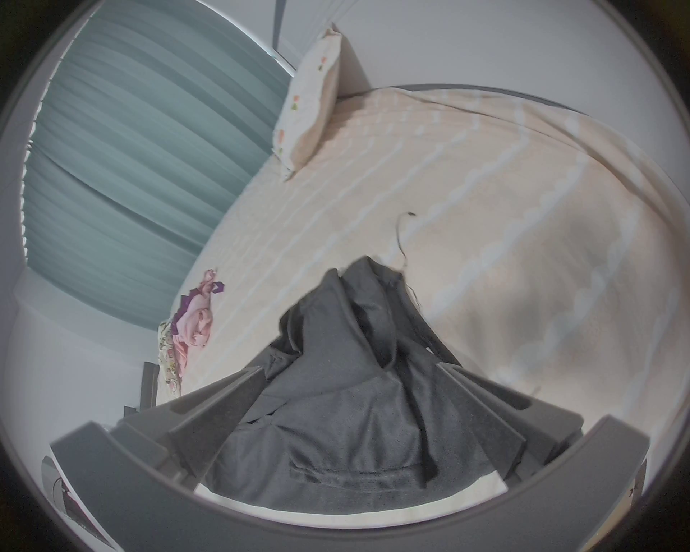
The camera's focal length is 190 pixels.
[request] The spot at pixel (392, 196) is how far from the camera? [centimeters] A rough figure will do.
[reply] 22 cm, roughly.
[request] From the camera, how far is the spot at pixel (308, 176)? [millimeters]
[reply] 406 mm or so.
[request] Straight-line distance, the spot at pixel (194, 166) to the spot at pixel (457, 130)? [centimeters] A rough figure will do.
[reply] Roughly 161 cm.
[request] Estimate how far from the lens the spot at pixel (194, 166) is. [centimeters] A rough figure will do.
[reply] Estimated at 101 cm.
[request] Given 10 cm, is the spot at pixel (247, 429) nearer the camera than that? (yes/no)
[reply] No.
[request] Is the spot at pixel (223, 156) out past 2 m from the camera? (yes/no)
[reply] No.
